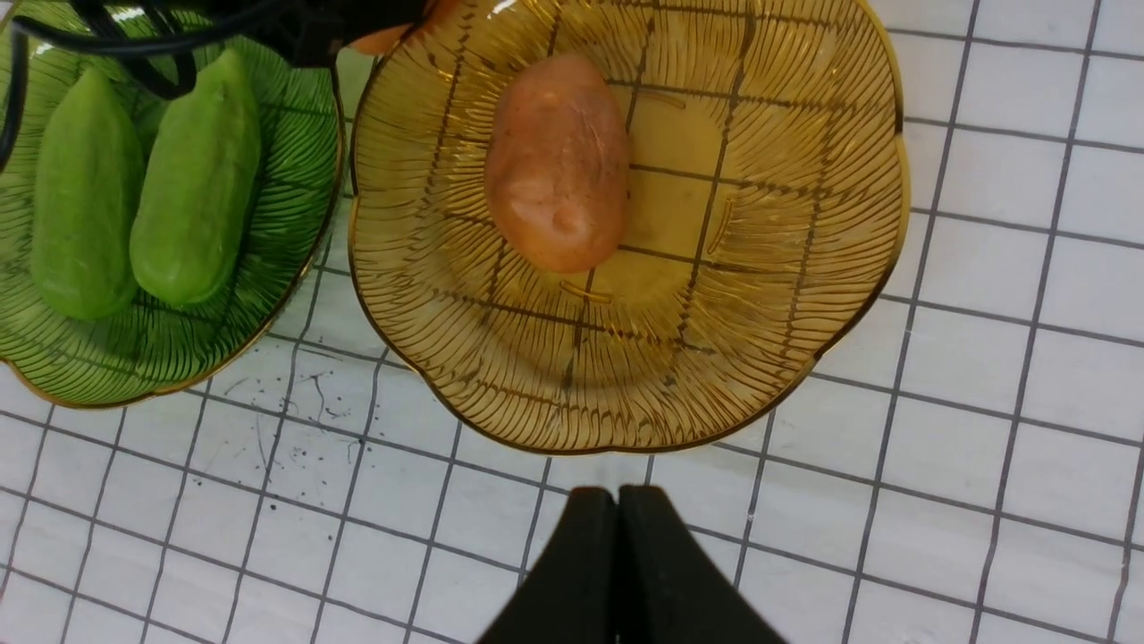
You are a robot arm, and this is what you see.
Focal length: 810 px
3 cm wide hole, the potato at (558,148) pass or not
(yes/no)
no
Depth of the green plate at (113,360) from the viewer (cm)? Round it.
44 cm
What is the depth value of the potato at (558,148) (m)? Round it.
0.34 m
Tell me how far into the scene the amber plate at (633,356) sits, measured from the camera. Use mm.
381 mm
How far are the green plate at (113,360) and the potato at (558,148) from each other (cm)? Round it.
28 cm
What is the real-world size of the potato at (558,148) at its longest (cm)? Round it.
9 cm
